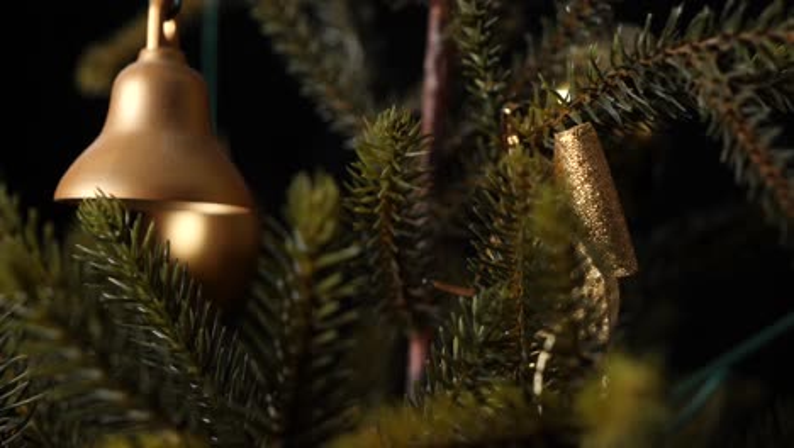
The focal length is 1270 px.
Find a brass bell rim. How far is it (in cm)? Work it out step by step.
Position in the image: (168, 206)
Endpoints: (56, 199), (253, 211)
Size in the image = √((253 − 56)² + (211 − 199)²) = 197 px
Real size ≈ 6.2 cm
Distance from the camera = focal length × real size ÷ size in the image = 1270 × 6.2 ÷ 197 = 40.0 cm
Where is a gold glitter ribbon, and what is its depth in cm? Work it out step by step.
Position in the image: (594, 197)
Endpoints: (569, 129), (625, 275)
Size in the image = √((625 − 569)² + (275 − 129)²) = 156 px
Real size ≈ 4.4 cm
Distance from the camera = focal length × real size ÷ size in the image = 1270 × 4.4 ÷ 156 = 35.8 cm
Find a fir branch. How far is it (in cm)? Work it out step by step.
Position in the image: (394, 216)
Endpoints: (385, 111), (404, 326)
Size in the image = √((404 − 385)² + (326 − 111)²) = 216 px
Real size ≈ 6.4 cm
Distance from the camera = focal length × real size ÷ size in the image = 1270 × 6.4 ÷ 216 = 37.6 cm
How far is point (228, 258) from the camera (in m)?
0.419
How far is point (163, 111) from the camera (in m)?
0.399
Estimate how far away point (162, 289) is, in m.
0.332
